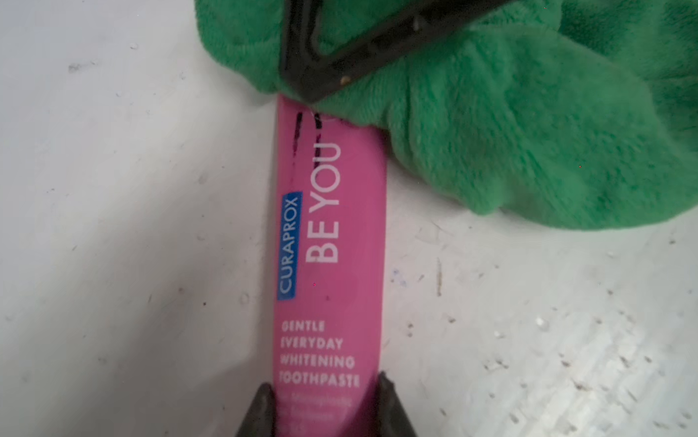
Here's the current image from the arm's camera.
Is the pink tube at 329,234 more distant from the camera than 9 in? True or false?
false
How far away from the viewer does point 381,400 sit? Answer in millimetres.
Around 81 mm.
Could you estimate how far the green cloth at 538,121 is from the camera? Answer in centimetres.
Its depth is about 8.8 cm.
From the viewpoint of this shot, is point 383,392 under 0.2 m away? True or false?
true
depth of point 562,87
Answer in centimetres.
About 8.6 cm from the camera.
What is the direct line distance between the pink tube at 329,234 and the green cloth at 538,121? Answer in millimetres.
Looks like 60 mm.
